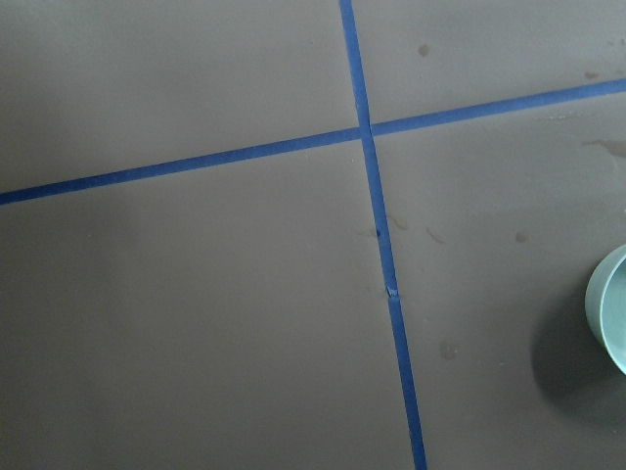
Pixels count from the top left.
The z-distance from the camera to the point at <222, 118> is 37.3 centimetres.
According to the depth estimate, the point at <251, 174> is 37.3 centimetres from the camera.
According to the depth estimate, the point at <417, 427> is 37.2 centimetres from the camera.
